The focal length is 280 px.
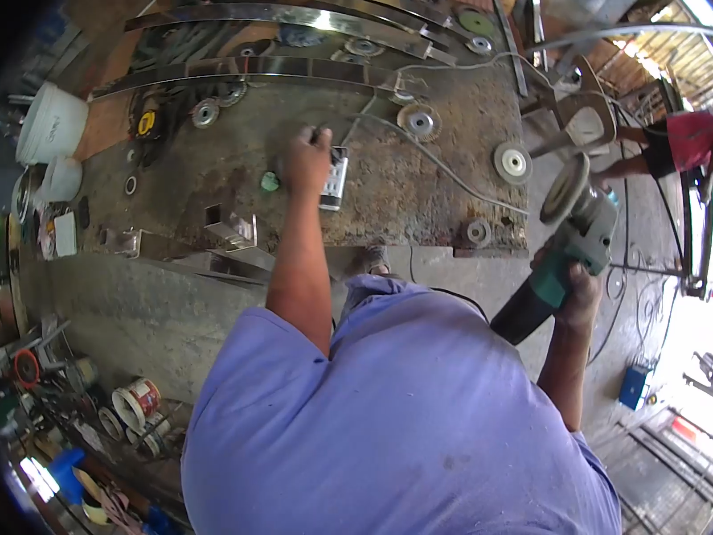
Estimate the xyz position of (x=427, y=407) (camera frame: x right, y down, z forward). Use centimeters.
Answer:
(5.2, 10.6, 18.5)

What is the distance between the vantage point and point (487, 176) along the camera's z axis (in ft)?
1.707

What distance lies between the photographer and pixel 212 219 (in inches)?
11.74

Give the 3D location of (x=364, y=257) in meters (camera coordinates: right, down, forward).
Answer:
(0.035, -0.046, 1.253)

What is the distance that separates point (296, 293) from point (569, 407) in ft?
1.410

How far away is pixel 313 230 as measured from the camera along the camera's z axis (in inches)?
14.89

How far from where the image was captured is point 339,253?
127.1 cm

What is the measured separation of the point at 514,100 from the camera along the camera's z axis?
495 mm

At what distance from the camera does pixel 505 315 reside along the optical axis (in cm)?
34.1

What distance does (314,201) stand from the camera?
0.378 metres

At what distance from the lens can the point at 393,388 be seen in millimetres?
199

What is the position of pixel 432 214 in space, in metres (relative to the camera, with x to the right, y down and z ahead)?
(0.153, -0.107, 0.534)

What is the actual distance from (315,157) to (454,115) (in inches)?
13.75

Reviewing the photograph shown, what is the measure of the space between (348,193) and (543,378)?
48.8 centimetres

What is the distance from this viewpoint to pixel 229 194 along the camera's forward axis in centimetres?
54.2

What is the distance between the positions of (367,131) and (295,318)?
39.9 centimetres
